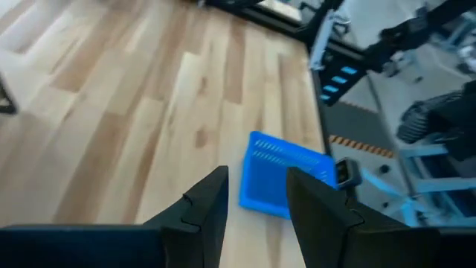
How far apart sideways are the gripper tips and the blue basket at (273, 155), and in what direction? Answer in a sentence.
The left/right displacement of the blue basket relative to the tool tip is 0.046 m right.

What distance along the pointing axis separates the jaws from the blue basket? Answer in a sentence.
Projected onto the approach axis, the distance from the fingertips to the blue basket comes to 0.279 m.

